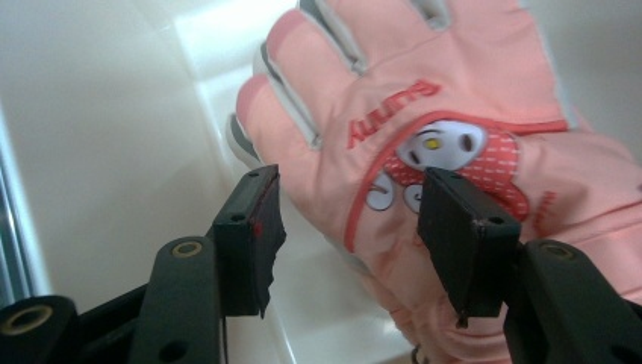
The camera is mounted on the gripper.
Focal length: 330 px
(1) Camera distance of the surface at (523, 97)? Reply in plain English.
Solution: It's 0.083 m away.
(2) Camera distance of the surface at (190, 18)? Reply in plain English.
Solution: It's 0.207 m away.
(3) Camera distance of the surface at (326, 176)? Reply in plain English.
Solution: It's 0.097 m away.
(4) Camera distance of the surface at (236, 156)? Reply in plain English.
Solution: It's 0.199 m away.
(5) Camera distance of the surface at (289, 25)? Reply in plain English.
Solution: It's 0.120 m away.
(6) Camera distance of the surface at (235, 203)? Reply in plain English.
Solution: It's 0.079 m away.
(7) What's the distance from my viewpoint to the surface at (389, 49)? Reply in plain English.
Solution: Maybe 0.093 m.
